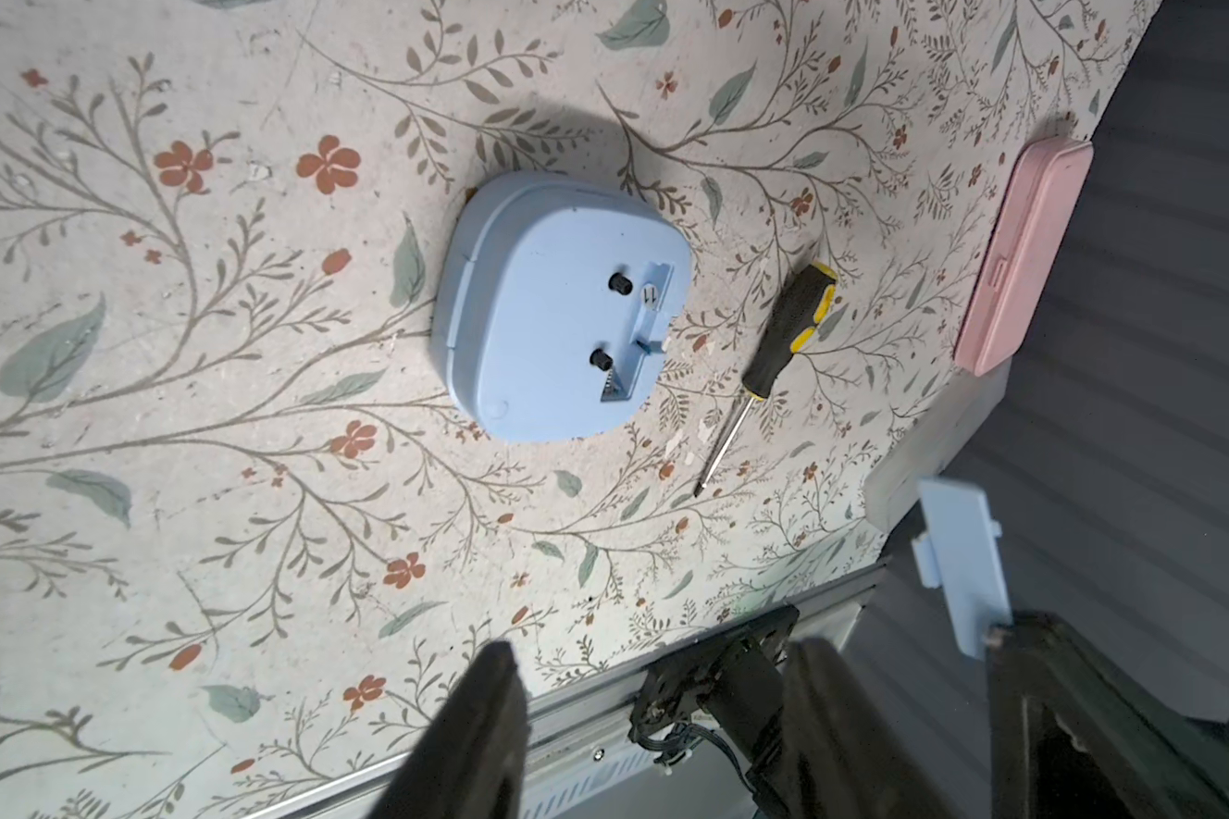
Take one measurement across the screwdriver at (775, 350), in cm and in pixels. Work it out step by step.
Real size: about 14.9 cm
Edge pixels: (695, 484), (826, 266)
Size in the image = sqrt((826 - 695)^2 + (484 - 266)^2) = 254 px
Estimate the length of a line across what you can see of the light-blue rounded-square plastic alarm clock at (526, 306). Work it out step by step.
Real size: about 9.1 cm
Edge pixels: (442, 281), (663, 347)
Size in the image = sqrt((663 - 442)^2 + (347 - 281)^2) = 231 px
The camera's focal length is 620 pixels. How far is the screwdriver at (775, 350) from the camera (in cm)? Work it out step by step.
Depth = focal length * real size / size in the image = 620 * 14.9 / 254 = 36.4 cm
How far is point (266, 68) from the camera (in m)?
0.167
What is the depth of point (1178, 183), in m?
0.580
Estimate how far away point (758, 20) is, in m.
0.270
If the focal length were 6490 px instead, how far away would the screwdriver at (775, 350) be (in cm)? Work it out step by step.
Depth = focal length * real size / size in the image = 6490 * 14.9 / 254 = 380.7 cm
